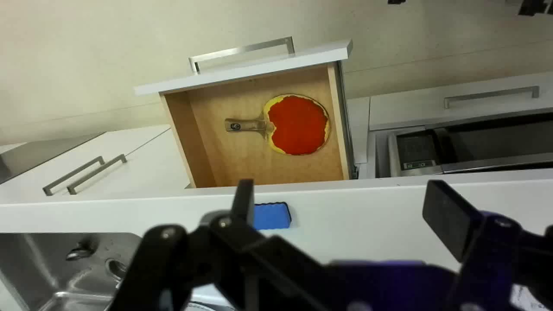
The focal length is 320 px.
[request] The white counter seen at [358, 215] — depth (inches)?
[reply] In this image, the depth of the white counter seen at [358, 215] is roughly 24.3 in.
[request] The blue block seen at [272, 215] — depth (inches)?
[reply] In this image, the depth of the blue block seen at [272, 215] is roughly 25.5 in.
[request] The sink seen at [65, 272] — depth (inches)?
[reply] In this image, the depth of the sink seen at [65, 272] is roughly 42.2 in.
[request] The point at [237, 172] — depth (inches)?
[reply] In this image, the depth of the point at [237, 172] is roughly 33.4 in.
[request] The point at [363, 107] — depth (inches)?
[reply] In this image, the depth of the point at [363, 107] is roughly 48.2 in.
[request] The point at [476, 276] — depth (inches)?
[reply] In this image, the depth of the point at [476, 276] is roughly 3.2 in.
